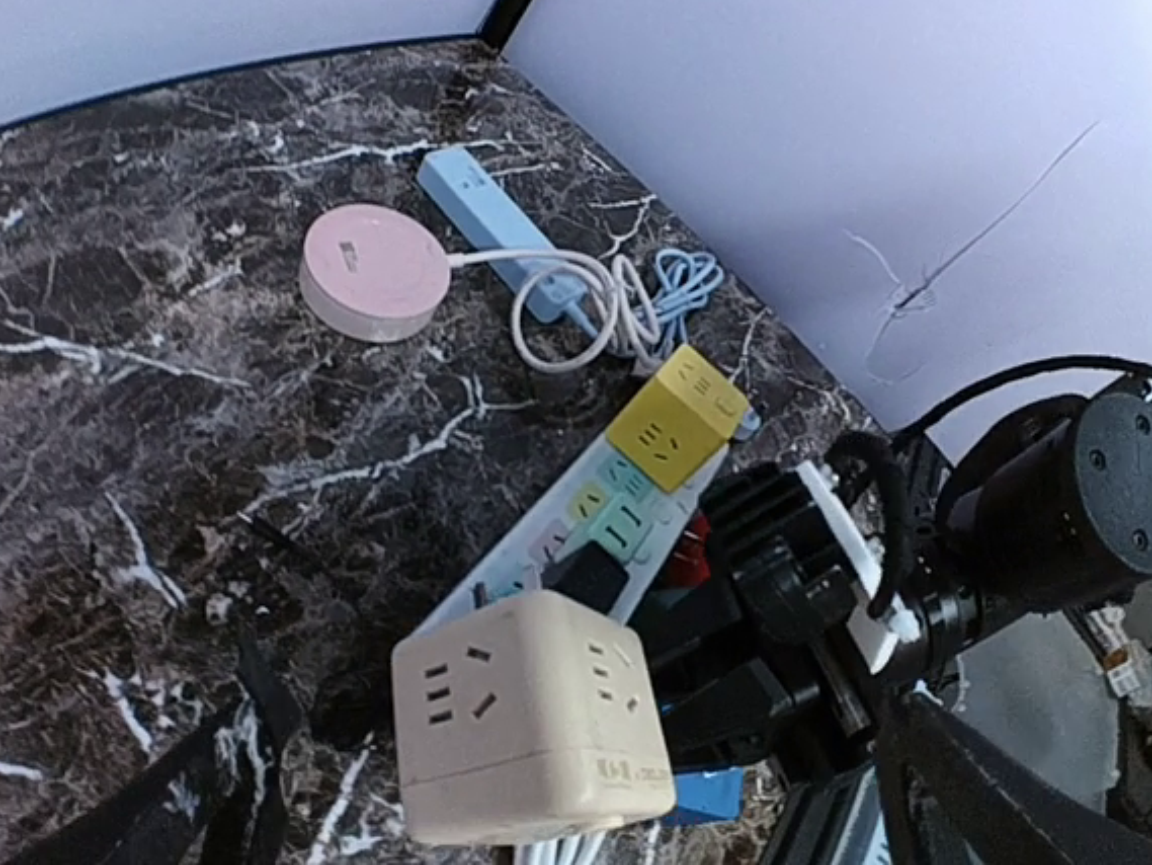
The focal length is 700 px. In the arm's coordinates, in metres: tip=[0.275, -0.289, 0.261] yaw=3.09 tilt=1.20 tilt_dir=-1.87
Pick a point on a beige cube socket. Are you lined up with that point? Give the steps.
Beige cube socket: at (527, 722)
Spot straight below the gripper: (420, 794)
Offset right in the image: about 0.015 m
Offset up in the image: about 0.017 m
Image right, in the arm's axes = (cos(yaw), sin(yaw)) = (cos(3.09), sin(3.09)) = (-0.999, 0.052)
Image up, in the arm's axes = (-sin(yaw), cos(yaw)) = (-0.052, -0.999)
Move = offset right * image right + offset up * image up = 0.015 * (-0.999, 0.052) + 0.017 * (-0.052, -0.999) = (-0.016, -0.016) m
Goal = tip + move = (0.275, -0.289) + (-0.016, -0.016) = (0.259, -0.305) m
Distance to move = sqrt((-0.016)^2 + (-0.016)^2) = 0.023 m
Lined up (within 0.02 m)? 0.023 >= 0.02, so no
